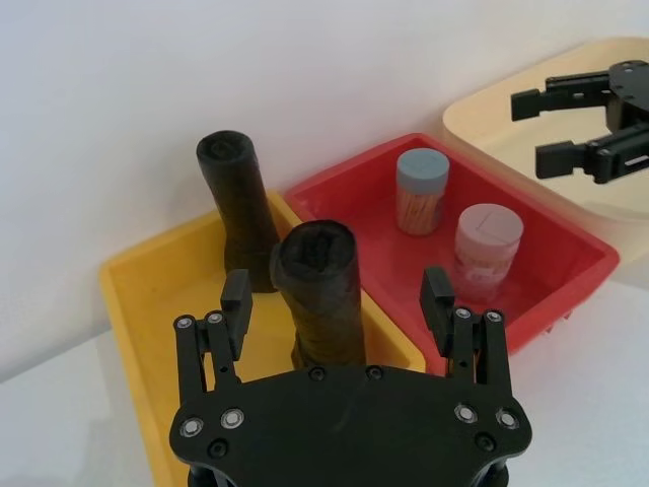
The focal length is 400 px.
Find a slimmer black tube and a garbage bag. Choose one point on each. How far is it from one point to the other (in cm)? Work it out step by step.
Slimmer black tube: at (235, 203), depth ≈ 31.6 cm
Garbage bag: at (322, 316), depth ≈ 21.9 cm
Offset across the image ≈ 10.0 cm
Depth offset = 31.6 - 21.9 = 9.7 cm
Distance = √(offset across the image² + depth offset²) = √(10.0² + 9.7²) = 13.9 cm
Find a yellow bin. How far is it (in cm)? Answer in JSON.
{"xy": [143, 305], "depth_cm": 37.9}
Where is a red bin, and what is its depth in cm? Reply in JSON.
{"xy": [553, 249], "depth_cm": 34.5}
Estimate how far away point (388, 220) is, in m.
0.459
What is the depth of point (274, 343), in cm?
35.3
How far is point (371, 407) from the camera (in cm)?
11.0
